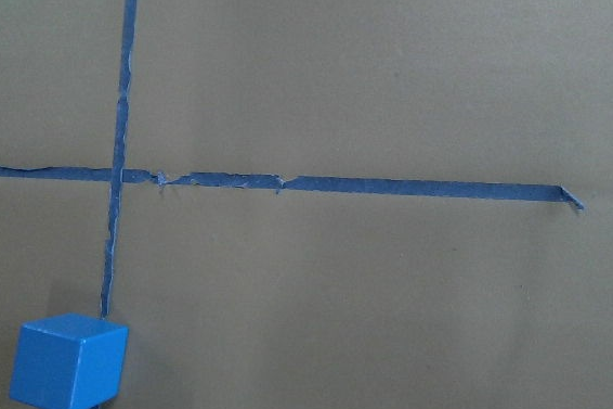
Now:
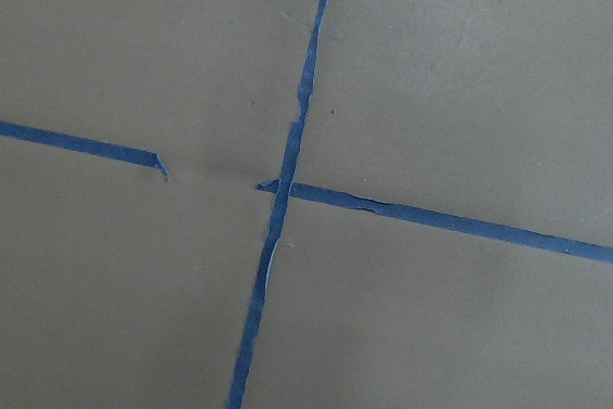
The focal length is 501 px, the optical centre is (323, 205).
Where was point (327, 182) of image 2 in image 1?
out of view
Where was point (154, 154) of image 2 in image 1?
[557, 187]
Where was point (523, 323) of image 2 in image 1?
out of view
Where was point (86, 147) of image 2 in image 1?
[474, 191]
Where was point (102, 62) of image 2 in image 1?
[473, 96]
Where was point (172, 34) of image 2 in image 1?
[549, 50]
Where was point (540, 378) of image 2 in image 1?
out of view
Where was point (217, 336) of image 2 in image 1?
out of view
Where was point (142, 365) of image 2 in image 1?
out of view
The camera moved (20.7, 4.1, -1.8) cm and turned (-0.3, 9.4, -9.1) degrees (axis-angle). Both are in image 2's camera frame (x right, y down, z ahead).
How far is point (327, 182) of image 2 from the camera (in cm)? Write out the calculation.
Match in image 1: out of view, so can't triangulate
Depth by eye ≈ 33.6 cm
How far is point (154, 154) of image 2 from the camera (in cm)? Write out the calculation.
Match in image 1: (557, 187)
Lens distortion: small
Without the rotation = (557, 187) rotated by (0.3, -9.4, 9.1) degrees = (464, 214)
Parallax in x = 464 - 154 = 310 px
Pixels from centre = 464 - 323 = 141 px
Depth = (focal length * move right - pixels from centre * move ahead) / parallax = (501 * 20.7 - 141 * (-1.8)) / 310 = (10370.7 - (-253.8)) / 310 = 10624.5 / 310 = 34.3 cm
